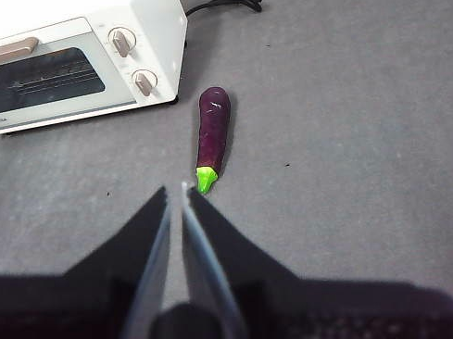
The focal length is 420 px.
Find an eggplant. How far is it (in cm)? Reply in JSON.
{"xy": [213, 126], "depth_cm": 55.2}
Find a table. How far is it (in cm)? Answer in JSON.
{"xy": [358, 80], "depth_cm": 56.8}
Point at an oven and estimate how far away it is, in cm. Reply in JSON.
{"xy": [53, 51], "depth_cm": 57.8}
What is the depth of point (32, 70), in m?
0.614
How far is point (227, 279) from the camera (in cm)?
7.8
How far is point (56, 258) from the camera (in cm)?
53.6
